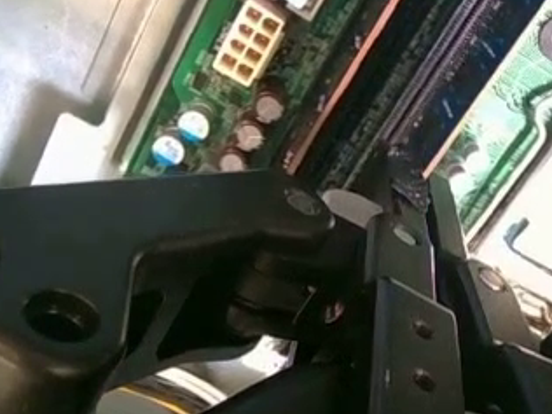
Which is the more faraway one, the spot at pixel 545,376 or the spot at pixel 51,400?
spot at pixel 545,376

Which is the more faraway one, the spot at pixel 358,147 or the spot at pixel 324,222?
spot at pixel 358,147

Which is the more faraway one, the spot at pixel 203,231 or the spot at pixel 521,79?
spot at pixel 521,79

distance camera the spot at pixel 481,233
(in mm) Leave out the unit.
191

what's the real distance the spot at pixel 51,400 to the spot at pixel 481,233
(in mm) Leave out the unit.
146

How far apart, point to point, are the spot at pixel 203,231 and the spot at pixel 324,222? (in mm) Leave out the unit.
24

